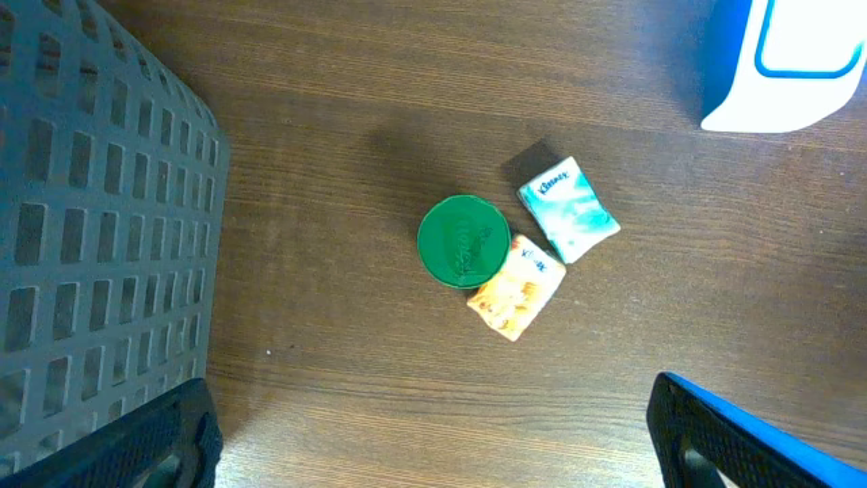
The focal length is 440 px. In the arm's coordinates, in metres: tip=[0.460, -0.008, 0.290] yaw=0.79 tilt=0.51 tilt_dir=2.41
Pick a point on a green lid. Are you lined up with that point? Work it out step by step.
Green lid: pixel (465, 236)
Going straight down, the gripper lands at: (444, 299)
Gap right in the image ≈ 0.015 m
Gap up in the image ≈ 0.050 m
Image right, in the arm's axes = (cos(yaw), sin(yaw)) = (cos(0.79), sin(0.79)) = (0.704, 0.710)
Image up, in the arm's axes = (-sin(yaw), cos(yaw)) = (-0.710, 0.704)
Move = gap right * image right + gap up * image up = 0.015 * (0.704, 0.710) + 0.050 * (-0.710, 0.704) = (-0.025, 0.046) m
Goal = tip + move = (0.460, -0.008) + (-0.025, 0.046) = (0.435, 0.038) m
Length of the move = sqrt((-0.025)^2 + 0.046^2) = 0.052 m
Lined up (within 0.02 m)? 0.052 >= 0.02, so no
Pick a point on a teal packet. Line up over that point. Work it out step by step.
Teal packet: pixel (558, 197)
Going straight down, the gripper lands at: (444, 299)
Gap right in the image ≈ 0.094 m
Gap up in the image ≈ 0.086 m
Image right, in the arm's axes = (cos(yaw), sin(yaw)) = (cos(0.79), sin(0.79)) = (0.704, 0.710)
Image up, in the arm's axes = (-sin(yaw), cos(yaw)) = (-0.710, 0.704)
Move = gap right * image right + gap up * image up = 0.094 * (0.704, 0.710) + 0.086 * (-0.710, 0.704) = (0.005, 0.127) m
Goal = tip + move = (0.460, -0.008) + (0.005, 0.127) = (0.465, 0.119) m
Length of the move = sqrt(0.005^2 + 0.127^2) = 0.127 m
Already lined up (within 0.02 m)? 0.127 >= 0.02, so no
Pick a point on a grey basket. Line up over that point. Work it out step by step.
Grey basket: pixel (115, 148)
Going straight down, the gripper lands at: (444, 299)
Gap right in the image ≈ -0.182 m
Gap up in the image ≈ 0.093 m
Image right, in the arm's axes = (cos(yaw), sin(yaw)) = (cos(0.79), sin(0.79)) = (0.704, 0.710)
Image up, in the arm's axes = (-sin(yaw), cos(yaw)) = (-0.710, 0.704)
Move = gap right * image right + gap up * image up = -0.182 * (0.704, 0.710) + 0.093 * (-0.710, 0.704) = (-0.194, -0.064) m
Goal = tip + move = (0.460, -0.008) + (-0.194, -0.064) = (0.266, -0.072) m
Length of the move = sqrt((-0.194)^2 + (-0.064)^2) = 0.204 m
Already lined up (within 0.02 m)? 0.204 >= 0.02, so no
